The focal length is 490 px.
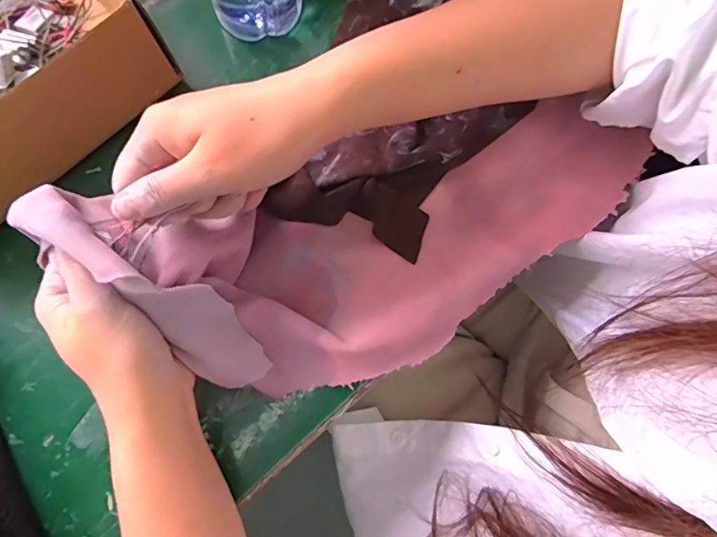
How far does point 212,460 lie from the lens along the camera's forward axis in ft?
0.907

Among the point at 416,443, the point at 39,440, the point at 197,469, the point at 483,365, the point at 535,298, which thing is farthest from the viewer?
the point at 483,365

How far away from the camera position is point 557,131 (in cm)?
33.0

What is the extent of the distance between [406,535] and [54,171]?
367 millimetres

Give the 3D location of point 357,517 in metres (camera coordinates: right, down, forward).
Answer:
(-0.001, 0.206, 0.402)

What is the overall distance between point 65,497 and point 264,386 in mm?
136

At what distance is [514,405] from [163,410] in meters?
0.326

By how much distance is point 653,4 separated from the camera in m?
0.232

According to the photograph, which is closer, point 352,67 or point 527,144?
point 352,67

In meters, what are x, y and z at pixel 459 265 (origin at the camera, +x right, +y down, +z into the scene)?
(0.066, -0.002, 0.319)

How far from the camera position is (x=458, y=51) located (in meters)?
0.234

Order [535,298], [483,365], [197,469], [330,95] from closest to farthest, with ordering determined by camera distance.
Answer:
[330,95]
[197,469]
[535,298]
[483,365]

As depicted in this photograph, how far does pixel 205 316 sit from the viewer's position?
0.259 metres

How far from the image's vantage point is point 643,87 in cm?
24.9

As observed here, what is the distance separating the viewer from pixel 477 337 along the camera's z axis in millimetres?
529

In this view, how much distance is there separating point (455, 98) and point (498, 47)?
0.101ft

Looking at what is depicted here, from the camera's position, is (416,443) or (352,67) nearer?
(352,67)

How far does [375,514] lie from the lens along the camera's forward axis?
1.305ft

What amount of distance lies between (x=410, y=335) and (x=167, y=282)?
149 mm

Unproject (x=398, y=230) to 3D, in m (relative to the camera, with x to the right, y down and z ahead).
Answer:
(0.026, -0.025, 0.318)

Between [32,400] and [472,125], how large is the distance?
33.2 centimetres

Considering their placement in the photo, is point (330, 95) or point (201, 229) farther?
point (201, 229)

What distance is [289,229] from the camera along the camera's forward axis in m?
0.319
